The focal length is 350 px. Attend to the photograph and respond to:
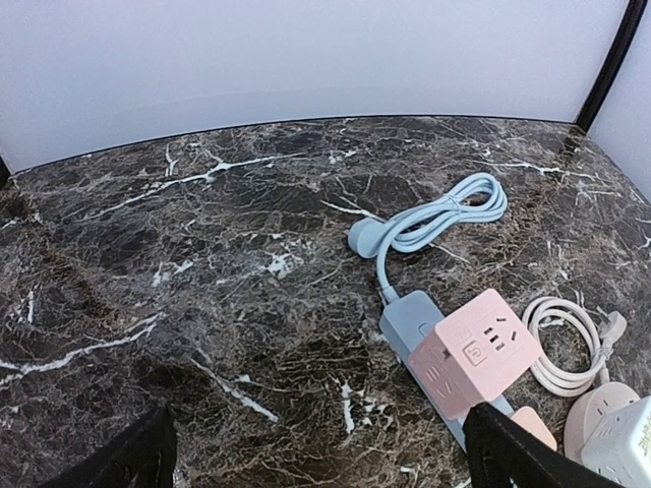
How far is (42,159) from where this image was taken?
424 millimetres

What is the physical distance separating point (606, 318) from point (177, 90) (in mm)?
618

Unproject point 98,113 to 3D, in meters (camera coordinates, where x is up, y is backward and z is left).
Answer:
(0.189, -0.409, 0.314)

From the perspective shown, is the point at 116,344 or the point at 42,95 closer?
the point at 116,344

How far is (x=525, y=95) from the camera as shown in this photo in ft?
1.842

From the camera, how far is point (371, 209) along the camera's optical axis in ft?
1.237

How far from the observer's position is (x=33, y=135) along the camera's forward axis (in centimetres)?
39.1

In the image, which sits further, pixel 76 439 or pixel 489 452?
pixel 76 439

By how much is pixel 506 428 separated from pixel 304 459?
0.189 m

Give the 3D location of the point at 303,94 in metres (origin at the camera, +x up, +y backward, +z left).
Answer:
(0.222, -0.481, 0.020)

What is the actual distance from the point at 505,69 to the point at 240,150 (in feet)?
1.576

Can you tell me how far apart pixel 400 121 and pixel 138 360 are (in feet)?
1.537

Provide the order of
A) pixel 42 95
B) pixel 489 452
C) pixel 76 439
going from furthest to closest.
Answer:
1. pixel 42 95
2. pixel 76 439
3. pixel 489 452

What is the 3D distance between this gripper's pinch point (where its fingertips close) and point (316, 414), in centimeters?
16.5

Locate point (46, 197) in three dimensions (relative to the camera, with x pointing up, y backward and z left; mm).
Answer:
(63, -364, 359)

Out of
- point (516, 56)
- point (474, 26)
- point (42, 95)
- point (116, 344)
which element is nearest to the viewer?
point (116, 344)

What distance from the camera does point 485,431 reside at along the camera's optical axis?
81 mm

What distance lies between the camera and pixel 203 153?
42.5 centimetres

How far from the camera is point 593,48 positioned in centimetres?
48.9

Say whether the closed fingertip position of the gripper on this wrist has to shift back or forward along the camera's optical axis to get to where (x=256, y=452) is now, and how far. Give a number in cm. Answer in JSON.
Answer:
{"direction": "forward", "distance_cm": 12.6}

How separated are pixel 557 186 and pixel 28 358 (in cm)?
69.8

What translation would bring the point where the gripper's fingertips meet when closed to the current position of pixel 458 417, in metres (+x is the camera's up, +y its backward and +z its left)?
(-0.062, -0.111, -0.093)

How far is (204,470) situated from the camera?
8.10 inches

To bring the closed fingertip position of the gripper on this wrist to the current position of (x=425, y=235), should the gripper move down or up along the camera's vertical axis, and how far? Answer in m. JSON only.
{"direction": "up", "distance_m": 0.064}

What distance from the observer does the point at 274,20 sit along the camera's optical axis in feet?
1.263

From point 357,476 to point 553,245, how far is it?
1.137 feet

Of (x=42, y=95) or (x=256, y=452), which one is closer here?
(x=256, y=452)
